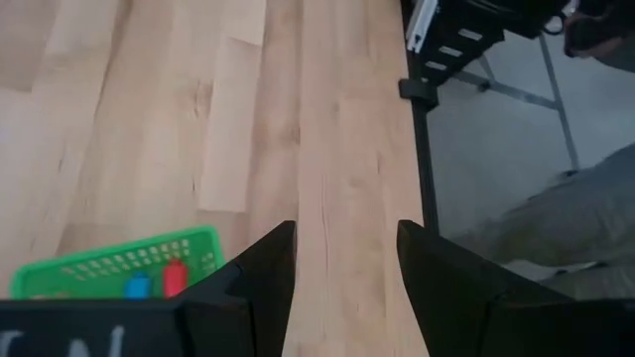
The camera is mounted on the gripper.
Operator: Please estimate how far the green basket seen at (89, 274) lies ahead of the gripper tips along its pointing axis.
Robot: That'd be 8.8 centimetres.
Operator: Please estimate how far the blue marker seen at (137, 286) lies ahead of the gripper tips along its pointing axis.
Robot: That'd be 9.7 centimetres.
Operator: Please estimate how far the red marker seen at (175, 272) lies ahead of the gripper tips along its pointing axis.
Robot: That'd be 10.9 centimetres.
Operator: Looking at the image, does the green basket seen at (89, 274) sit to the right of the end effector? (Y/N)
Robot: N.
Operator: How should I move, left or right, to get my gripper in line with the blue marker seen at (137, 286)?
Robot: The answer is left.
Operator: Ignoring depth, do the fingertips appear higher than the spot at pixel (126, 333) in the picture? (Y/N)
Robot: Y.
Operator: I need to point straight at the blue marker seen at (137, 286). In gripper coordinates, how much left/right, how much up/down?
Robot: The in-plane displacement from the gripper axis to the blue marker seen at (137, 286) amounts to 14.5 centimetres to the left and 9.7 centimetres down.
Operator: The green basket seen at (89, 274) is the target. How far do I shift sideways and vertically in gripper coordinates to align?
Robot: The gripper should go 17.1 centimetres to the left and 8.1 centimetres down.
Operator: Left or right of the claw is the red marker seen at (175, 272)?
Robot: Hmm, left.
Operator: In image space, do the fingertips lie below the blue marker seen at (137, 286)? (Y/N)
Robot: N.
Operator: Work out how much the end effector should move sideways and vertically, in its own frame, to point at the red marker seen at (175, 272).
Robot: Aligning the claw with the red marker seen at (175, 272) in gripper coordinates takes 12.2 centimetres to the left and 9.4 centimetres down.
